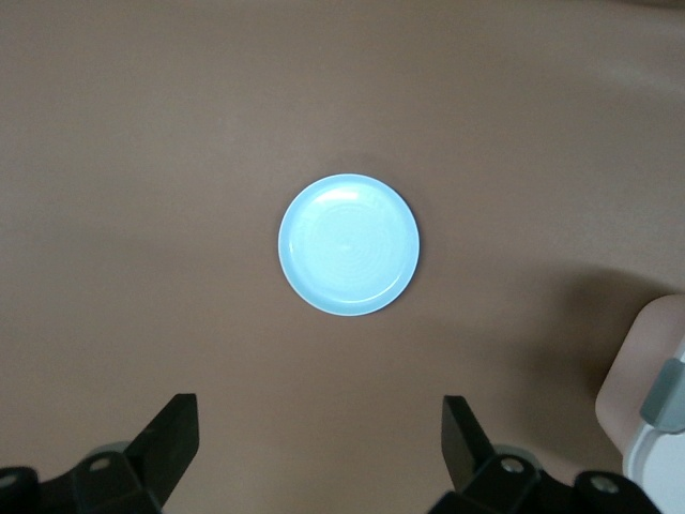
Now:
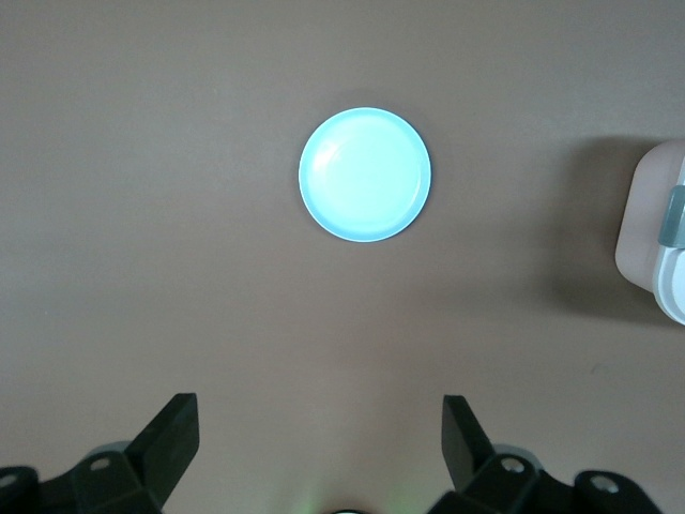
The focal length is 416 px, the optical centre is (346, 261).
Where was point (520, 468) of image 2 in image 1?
on the gripper
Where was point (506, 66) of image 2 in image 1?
[524, 169]
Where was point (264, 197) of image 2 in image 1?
[242, 239]
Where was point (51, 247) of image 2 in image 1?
[20, 233]
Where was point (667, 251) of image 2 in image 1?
[646, 427]
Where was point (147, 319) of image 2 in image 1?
[95, 330]
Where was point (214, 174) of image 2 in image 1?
[198, 202]
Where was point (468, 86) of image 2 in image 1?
[479, 179]
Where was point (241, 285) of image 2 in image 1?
[197, 321]
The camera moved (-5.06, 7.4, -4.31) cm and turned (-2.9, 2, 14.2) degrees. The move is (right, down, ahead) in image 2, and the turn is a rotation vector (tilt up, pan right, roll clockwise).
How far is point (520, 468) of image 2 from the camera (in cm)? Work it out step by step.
In image 1: it moves with the camera, so can't triangulate
Depth by eye ≈ 10.3 cm
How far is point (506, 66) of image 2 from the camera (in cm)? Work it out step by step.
In image 1: (524, 169)
Lens distortion: small
Without the rotation = (524, 169) rotated by (2.9, -2, -14.2) degrees = (479, 109)
Disparity in y = 109 − 66 = 43 px
Pixels from centre = 109 − 261 = -152 px
Depth = (focal length × move down − pixels from centre × move ahead) / disparity = (416 × 7.4 − (-152) × (-4.31)) / 43 = (3078.4 − 655.12) / 43 = 2423.28 / 43 = 56.4 cm
